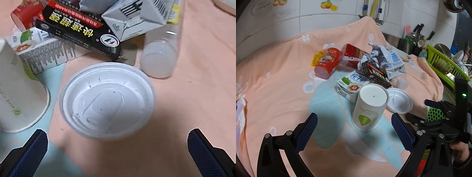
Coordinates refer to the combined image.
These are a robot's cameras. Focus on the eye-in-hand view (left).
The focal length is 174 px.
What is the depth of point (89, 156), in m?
0.144
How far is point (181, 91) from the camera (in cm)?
18.6
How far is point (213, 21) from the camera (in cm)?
28.7
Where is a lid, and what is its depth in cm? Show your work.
Location: (106, 100)
Opposite edges: (60, 112), (153, 90)
Size in pixels = √((153 − 60)² + (112 − 90)²) = 96 px
Real size ≈ 9.7 cm
Distance = focal length × real size / size in pixels = 174 × 9.7 / 96 = 17.6 cm
